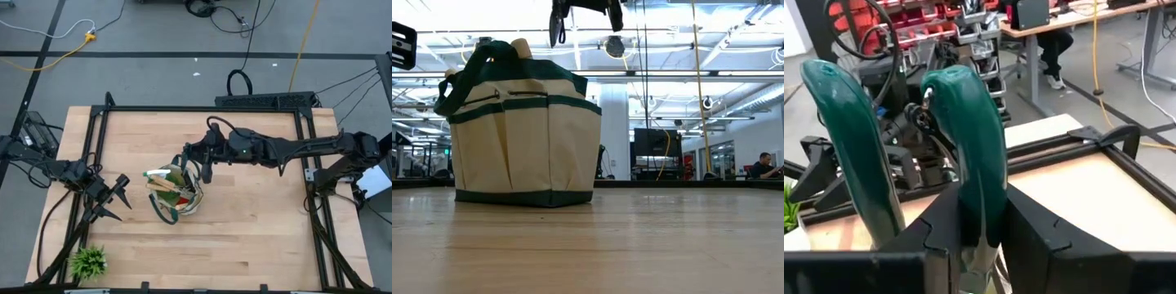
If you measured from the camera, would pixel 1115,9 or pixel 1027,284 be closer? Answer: pixel 1027,284
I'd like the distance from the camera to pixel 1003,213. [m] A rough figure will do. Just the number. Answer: 0.1
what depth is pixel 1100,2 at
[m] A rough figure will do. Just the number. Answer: 2.3
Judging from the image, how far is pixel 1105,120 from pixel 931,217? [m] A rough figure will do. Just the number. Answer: 2.5
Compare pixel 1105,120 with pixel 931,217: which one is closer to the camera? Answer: pixel 931,217
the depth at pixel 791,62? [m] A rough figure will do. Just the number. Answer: 4.7
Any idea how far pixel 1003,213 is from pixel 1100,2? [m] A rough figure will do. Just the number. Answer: 2.7
